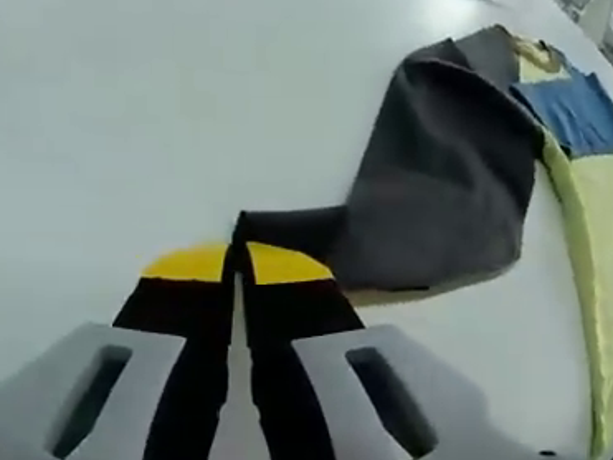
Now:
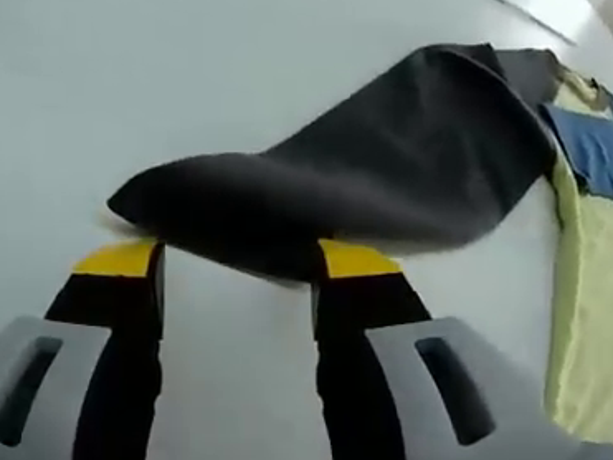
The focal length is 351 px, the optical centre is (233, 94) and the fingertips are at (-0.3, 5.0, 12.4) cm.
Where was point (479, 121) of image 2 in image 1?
[475, 126]
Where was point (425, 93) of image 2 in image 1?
[424, 116]
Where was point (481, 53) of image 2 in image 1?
[448, 51]
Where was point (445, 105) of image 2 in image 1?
[444, 121]
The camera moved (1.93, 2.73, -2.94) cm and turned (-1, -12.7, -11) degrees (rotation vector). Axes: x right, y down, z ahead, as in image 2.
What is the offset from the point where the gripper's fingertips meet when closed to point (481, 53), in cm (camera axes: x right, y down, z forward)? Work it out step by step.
In image 1: (448, 51)
Lens distortion: too large to triangulate
Depth ≈ 24.1 cm
Right of the camera ≈ 21.0 cm
Down from the camera ≈ -3.4 cm
From the fingertips = (right, down, depth) − fingertips = (21.0, -3.4, 24.1) − (-0.3, 5.0, 12.4) = (21.3, -8.4, 11.7) cm
Between the fingers? no
